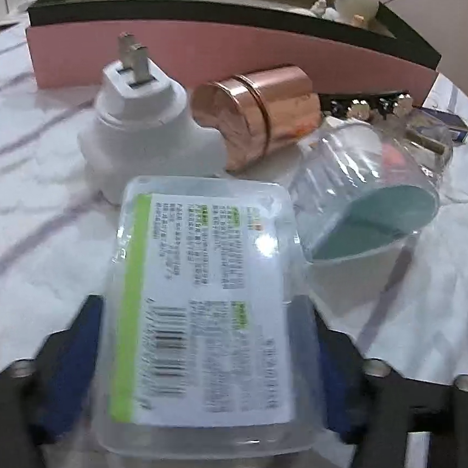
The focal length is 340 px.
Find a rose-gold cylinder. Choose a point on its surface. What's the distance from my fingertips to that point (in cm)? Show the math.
Where the fingertips would meet: pixel (194, 301), depth ~ 13.1 cm
Rose-gold cylinder: pixel (226, 106), depth ~ 14.4 cm
Forward = object depth - fingertip depth = 14.4 - 13.1 = 1.3 cm
Right of the fingertips ~ 1.4 cm
Down from the fingertips ~ -8.2 cm
Straight-line distance = sqrt(forward**2 + right**2 + down**2) = sqrt(1.3**2 + 1.4**2 + (-8.2)**2) = 8.4 cm
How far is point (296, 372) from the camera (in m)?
0.080
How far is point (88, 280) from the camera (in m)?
0.122
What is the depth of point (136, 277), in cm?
9.3
